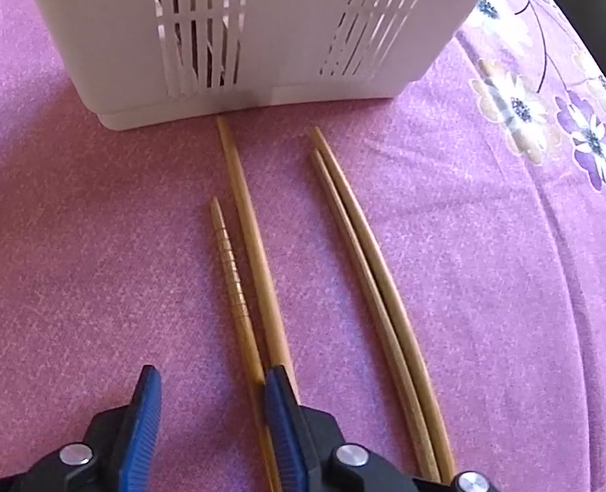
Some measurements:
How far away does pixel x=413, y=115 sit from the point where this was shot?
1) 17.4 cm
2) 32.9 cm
1)
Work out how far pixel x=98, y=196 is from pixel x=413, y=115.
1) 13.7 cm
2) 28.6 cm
1)
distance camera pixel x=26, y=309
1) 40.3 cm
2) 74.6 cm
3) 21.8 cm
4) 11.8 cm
4)
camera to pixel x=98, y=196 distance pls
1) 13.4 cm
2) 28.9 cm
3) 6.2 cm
1)
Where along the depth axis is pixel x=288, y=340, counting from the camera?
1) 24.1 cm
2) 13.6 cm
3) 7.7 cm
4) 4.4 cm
2)
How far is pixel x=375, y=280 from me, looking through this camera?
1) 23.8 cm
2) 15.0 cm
2)
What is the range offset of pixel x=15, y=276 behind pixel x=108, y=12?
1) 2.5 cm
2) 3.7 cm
2)
